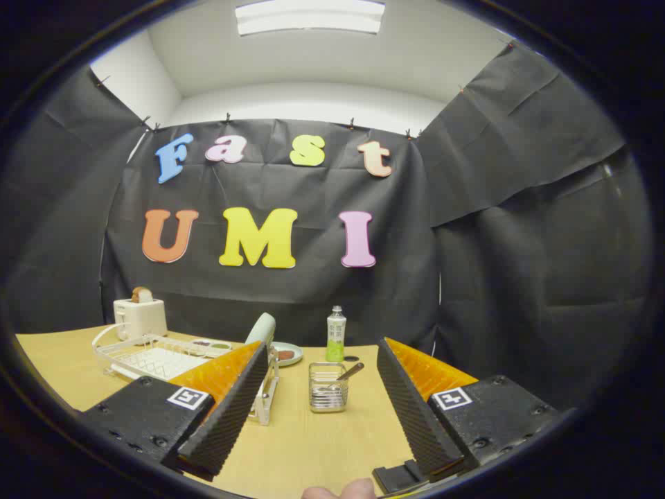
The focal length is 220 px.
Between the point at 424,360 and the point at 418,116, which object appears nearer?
the point at 424,360

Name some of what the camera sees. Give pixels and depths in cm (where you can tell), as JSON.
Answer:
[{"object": "green drink bottle", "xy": [336, 335], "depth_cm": 63.5}, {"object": "small dish", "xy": [287, 354], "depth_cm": 63.1}, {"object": "white toaster", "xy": [140, 317]}, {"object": "small metal mesh basket", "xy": [329, 387]}, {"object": "white wire dish rack", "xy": [154, 357]}, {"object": "wooden table", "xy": [305, 444]}]

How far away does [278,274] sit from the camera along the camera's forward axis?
950 millimetres

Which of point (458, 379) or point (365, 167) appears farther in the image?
point (365, 167)

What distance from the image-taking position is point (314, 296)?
951 mm

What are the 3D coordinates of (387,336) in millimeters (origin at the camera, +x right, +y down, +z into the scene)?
(263, 468, 957)

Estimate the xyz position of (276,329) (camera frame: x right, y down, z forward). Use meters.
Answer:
(-0.240, 0.396, 0.888)

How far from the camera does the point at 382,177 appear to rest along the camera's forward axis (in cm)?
115.3

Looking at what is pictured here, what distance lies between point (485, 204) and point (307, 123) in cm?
110.7

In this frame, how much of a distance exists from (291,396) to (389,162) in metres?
1.317

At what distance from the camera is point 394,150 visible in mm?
1212

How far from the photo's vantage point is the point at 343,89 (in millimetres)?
1295

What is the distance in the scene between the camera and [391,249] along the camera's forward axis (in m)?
1.066

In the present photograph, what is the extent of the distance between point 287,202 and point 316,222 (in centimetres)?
18.6

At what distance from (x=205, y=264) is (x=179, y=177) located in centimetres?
58.7

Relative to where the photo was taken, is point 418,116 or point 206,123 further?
point 418,116

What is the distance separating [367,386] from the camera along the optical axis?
0.436 m

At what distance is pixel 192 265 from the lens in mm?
876
